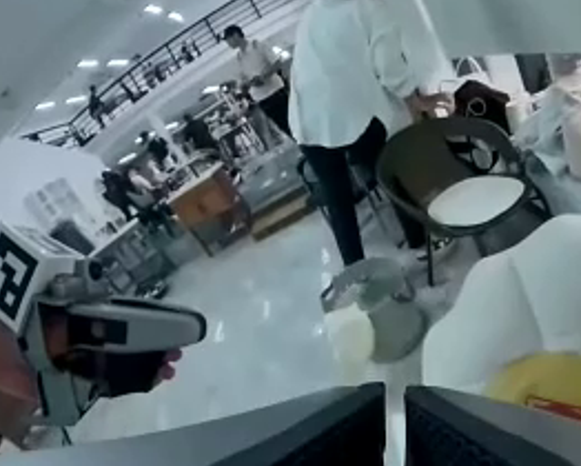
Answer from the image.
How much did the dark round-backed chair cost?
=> Can't tell from the photo.
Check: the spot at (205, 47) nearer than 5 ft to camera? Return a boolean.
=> False
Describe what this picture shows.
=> A tilted, wide-angle view from a gripper shows a bright indoor space with people, chairs and tables on a shiny pale floor, and an upper level with a railing in the background.
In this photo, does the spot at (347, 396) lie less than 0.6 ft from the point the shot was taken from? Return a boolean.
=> True
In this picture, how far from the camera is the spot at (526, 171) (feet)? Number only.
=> 3.4
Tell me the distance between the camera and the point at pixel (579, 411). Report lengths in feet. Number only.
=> 1.5
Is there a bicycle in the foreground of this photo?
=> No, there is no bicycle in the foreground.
